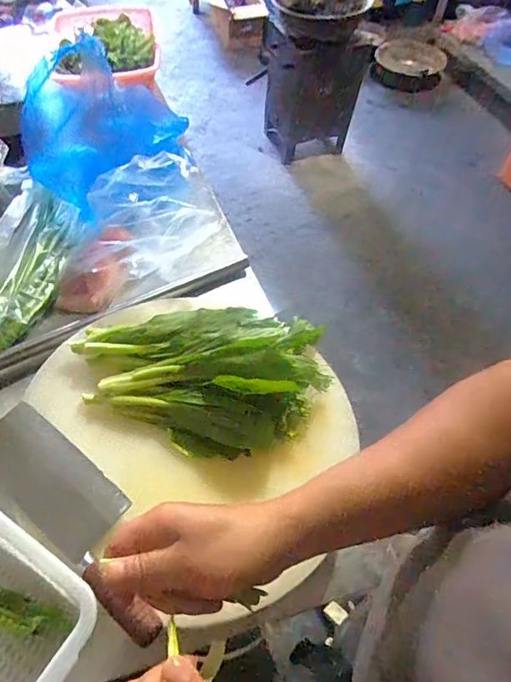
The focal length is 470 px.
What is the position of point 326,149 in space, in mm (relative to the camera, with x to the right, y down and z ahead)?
(341, -945, 2471)

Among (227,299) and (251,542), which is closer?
(251,542)

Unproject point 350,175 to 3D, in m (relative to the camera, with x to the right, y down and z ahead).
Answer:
(0.471, -0.838, 2.554)

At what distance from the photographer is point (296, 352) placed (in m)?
0.590

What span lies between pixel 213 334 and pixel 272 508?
0.287m

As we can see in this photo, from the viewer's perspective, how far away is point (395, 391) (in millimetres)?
1820

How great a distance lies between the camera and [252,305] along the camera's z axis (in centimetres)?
80.0

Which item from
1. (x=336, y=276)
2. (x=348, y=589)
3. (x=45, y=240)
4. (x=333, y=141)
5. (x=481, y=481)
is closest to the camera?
(x=481, y=481)

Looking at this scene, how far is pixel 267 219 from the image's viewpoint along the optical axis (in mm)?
1968

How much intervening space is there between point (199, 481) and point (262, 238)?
152.2cm

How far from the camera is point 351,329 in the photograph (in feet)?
5.685

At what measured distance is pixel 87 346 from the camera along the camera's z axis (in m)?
0.582

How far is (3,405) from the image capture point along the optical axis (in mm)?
622

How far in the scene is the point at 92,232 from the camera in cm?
75.4

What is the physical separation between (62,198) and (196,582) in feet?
2.286

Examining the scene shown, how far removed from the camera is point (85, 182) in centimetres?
80.0

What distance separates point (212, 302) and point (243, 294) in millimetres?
59

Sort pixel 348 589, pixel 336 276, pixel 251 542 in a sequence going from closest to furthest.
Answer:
1. pixel 251 542
2. pixel 348 589
3. pixel 336 276

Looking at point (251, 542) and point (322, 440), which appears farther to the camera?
point (322, 440)

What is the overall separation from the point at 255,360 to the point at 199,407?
0.278 ft

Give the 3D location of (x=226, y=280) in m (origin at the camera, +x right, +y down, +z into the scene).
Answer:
(-0.051, -0.098, 0.785)

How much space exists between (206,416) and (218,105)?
2.464 meters

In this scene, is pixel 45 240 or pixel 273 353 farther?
pixel 45 240
